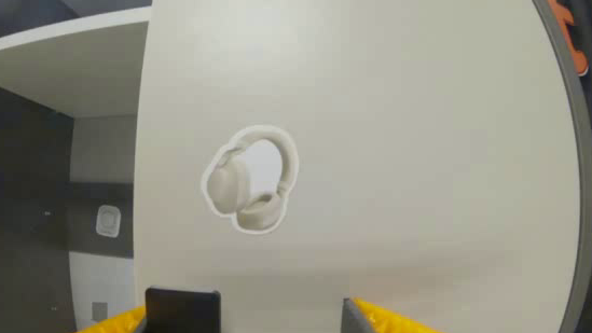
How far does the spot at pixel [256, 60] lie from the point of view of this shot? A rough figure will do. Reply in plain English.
In camera coordinates, the spot at pixel [256, 60] has a depth of 16 centimetres.

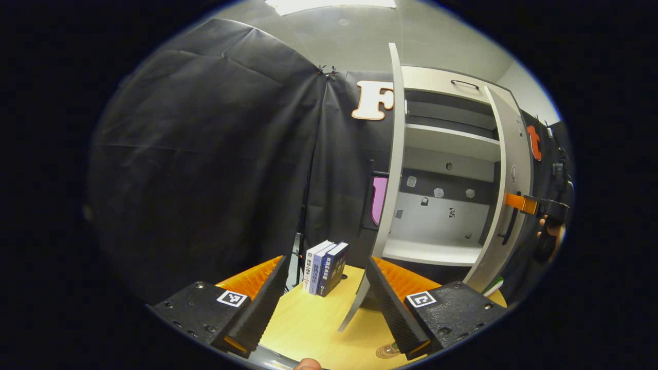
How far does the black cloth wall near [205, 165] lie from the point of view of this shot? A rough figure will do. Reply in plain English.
In camera coordinates, the black cloth wall near [205, 165] has a depth of 35 centimetres.

